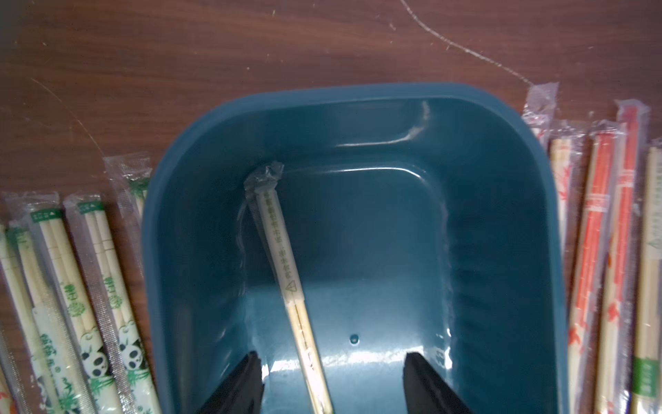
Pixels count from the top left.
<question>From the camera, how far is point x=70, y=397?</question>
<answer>approx. 5.5 in</answer>
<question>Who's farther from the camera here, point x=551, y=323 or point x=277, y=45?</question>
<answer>point x=277, y=45</answer>
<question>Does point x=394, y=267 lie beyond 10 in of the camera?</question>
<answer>no</answer>
